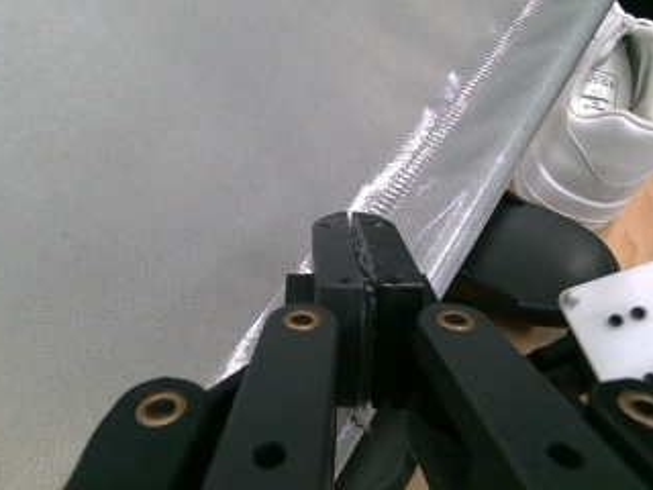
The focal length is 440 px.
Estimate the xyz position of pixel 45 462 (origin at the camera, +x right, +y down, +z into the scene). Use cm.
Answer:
(-5.9, 4.6, 9.0)

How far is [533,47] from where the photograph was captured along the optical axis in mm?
151

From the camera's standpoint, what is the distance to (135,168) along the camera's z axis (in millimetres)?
128

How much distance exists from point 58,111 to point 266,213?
7.4cm

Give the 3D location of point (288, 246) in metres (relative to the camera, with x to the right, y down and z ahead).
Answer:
(-0.010, 0.000, 0.121)

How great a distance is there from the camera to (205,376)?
0.101 m

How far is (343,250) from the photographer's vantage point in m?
0.093

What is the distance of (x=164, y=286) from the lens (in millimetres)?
111

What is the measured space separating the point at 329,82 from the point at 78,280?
0.099 m

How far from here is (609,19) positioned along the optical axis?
352 mm

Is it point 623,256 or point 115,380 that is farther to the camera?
point 623,256

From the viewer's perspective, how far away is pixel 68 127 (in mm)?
131

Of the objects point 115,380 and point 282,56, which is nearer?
point 115,380

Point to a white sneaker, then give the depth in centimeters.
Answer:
(609,131), 28.8 centimeters

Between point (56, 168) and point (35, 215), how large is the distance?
16mm

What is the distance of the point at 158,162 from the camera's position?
0.130 metres

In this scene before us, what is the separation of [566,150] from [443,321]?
29.2 cm

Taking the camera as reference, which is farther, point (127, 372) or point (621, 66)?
point (621, 66)
